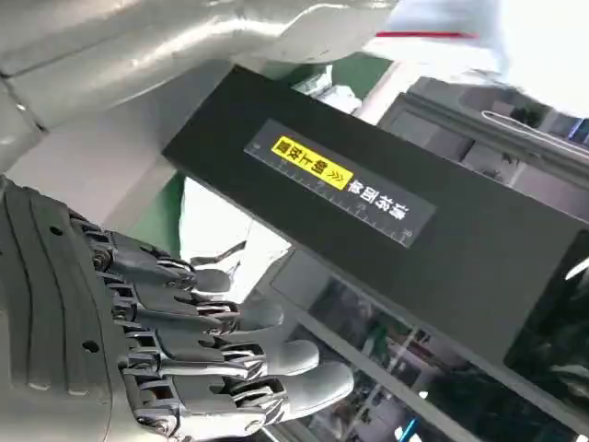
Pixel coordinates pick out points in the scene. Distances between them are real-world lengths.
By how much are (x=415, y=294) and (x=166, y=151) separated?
316mm

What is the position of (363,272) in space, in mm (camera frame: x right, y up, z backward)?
(61, -46, -360)

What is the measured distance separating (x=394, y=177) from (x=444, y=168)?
0.045m

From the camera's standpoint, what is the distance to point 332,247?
375 mm

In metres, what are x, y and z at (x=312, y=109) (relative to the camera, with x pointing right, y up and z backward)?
(0.019, 0.122, -0.437)

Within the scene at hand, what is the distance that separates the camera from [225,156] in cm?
44.1

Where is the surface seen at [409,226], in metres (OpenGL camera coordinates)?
(0.103, -0.005, -0.367)

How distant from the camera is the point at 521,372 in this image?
310 millimetres

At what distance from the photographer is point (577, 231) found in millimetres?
339

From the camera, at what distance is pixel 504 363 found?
1.031 ft

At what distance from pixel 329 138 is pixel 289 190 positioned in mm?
69

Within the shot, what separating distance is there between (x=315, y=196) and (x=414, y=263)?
0.113m

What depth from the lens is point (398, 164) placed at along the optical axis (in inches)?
15.41

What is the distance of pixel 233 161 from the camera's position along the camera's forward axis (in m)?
0.436

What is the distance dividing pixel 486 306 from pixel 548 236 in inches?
3.13

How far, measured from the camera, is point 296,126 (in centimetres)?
43.3

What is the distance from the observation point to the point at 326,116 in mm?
429

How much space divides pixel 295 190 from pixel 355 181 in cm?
6.0
